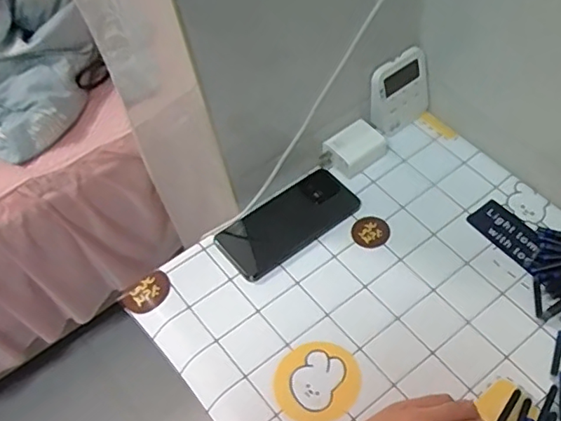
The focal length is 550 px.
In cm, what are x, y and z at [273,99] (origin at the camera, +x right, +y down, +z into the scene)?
(-0.4, -12.1, 65.9)

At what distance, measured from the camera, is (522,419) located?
1.426 feet

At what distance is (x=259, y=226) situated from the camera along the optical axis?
604mm

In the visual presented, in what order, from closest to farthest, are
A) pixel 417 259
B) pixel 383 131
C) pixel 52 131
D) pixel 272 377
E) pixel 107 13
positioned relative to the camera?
pixel 272 377 → pixel 417 259 → pixel 383 131 → pixel 52 131 → pixel 107 13

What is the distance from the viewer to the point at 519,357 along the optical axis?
0.473 meters

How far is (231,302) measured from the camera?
1.808ft

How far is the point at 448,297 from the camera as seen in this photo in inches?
20.59

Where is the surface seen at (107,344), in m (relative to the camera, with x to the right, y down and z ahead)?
(-0.412, 0.327, 1.365)

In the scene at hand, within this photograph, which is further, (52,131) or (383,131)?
(52,131)

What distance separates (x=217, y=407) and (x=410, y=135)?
385 millimetres

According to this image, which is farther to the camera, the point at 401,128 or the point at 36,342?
the point at 36,342

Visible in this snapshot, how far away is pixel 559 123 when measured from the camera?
55.8cm

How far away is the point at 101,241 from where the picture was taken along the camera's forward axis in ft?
3.682

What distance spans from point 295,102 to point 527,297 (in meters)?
0.342

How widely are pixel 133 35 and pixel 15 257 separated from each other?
0.469 m

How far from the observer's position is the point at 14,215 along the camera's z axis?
1.014m

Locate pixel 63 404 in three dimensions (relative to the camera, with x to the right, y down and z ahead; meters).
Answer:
(-0.502, 0.457, 1.313)

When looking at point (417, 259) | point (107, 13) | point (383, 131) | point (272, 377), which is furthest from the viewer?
point (107, 13)

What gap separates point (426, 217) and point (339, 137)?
136 mm

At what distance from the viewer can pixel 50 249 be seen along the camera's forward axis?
3.510ft

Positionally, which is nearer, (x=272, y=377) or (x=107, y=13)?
(x=272, y=377)

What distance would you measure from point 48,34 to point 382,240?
823mm

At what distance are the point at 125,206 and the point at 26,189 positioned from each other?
6.52 inches
